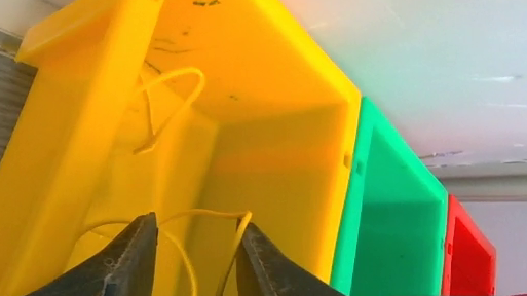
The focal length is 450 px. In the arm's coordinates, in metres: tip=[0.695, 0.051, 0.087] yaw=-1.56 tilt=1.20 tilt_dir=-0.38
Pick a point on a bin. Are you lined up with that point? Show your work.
Bin: pixel (248, 146)
Going straight down, the gripper lands at: (104, 231)
Gap right in the image ≈ 0.062 m
Gap up in the image ≈ 0.042 m
Image right, in the arm's axes = (cos(yaw), sin(yaw)) = (cos(-1.56), sin(-1.56)) = (0.011, -1.000)
Image up, in the arm's axes = (-sin(yaw), cos(yaw)) = (1.000, 0.011)
Move = gap right · image right + gap up · image up = 0.062 · (0.011, -1.000) + 0.042 · (1.000, 0.011) = (0.043, -0.062) m
Target = tip + move = (0.695, 0.051) + (0.043, -0.062) = (0.738, -0.011) m
Distance to move = √(0.043² + (-0.062)²) = 0.075 m
Lined up (within 0.02 m)? 0.075 ≥ 0.02, so no
